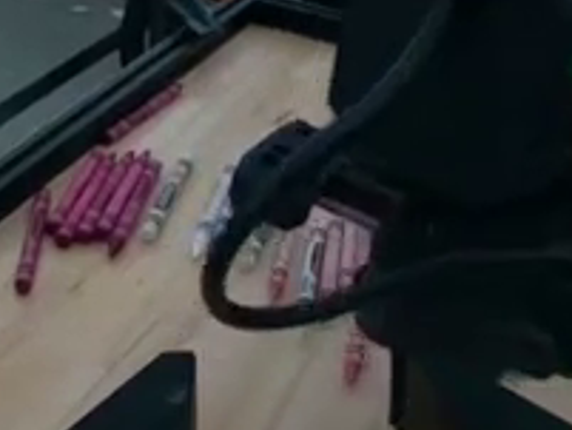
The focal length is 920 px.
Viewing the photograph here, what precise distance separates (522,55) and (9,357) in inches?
10.95

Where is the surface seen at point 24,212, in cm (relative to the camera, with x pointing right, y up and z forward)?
(-14.2, 0.1, 49.1)

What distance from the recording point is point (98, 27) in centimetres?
271.0

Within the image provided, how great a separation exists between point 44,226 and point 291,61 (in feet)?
0.891

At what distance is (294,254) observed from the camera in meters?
0.484

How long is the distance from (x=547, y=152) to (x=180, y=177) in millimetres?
342

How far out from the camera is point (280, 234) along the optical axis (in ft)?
1.636

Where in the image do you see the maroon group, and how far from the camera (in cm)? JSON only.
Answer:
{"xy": [101, 206], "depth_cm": 49.1}

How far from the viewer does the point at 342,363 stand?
1.383ft

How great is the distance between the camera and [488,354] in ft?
0.876

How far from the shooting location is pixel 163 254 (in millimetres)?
476

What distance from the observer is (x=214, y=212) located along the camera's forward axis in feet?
1.668

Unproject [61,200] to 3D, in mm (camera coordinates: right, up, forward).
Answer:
(-123, 8, 496)

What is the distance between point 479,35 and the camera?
21.2 centimetres

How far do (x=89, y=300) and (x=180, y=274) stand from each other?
4.9 centimetres
